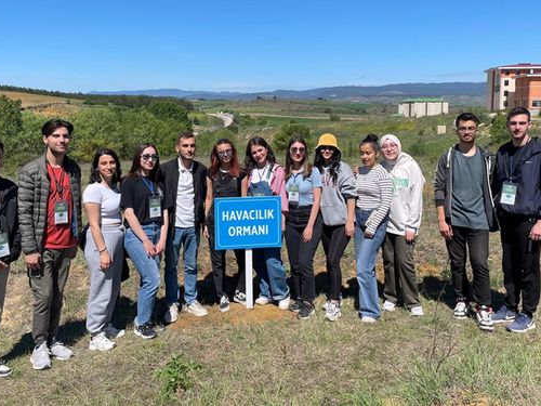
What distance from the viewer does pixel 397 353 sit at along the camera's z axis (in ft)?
14.5

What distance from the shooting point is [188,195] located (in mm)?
5184

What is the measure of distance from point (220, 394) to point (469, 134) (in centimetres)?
332

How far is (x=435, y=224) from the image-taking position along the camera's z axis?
888 centimetres

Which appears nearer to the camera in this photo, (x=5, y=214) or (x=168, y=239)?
(x=5, y=214)

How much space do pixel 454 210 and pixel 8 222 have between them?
4.18m

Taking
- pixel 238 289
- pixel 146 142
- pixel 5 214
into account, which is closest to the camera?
pixel 5 214

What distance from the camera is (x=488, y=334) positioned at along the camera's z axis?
15.9 feet

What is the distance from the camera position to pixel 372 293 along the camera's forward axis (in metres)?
5.28

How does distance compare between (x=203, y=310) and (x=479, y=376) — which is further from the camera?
(x=203, y=310)

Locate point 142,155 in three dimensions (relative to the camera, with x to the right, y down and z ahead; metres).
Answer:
(-1.26, -0.47, 4.79)

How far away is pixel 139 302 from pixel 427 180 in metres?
10.1

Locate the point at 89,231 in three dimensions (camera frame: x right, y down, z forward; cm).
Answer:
(-171, 27, 459)

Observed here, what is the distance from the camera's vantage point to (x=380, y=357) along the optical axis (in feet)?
14.3

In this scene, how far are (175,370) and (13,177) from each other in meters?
21.0

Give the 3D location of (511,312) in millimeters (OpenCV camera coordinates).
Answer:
(2546, 1156, 5206)

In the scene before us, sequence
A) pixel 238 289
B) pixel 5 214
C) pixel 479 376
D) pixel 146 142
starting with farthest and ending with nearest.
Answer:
pixel 238 289 → pixel 146 142 → pixel 5 214 → pixel 479 376

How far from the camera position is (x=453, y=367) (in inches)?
137

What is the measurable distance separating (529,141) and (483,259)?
124cm

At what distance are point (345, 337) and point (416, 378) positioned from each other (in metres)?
1.43

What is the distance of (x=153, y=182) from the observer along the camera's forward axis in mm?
4934

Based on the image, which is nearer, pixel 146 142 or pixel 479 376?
pixel 479 376

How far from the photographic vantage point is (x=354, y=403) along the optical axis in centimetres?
334
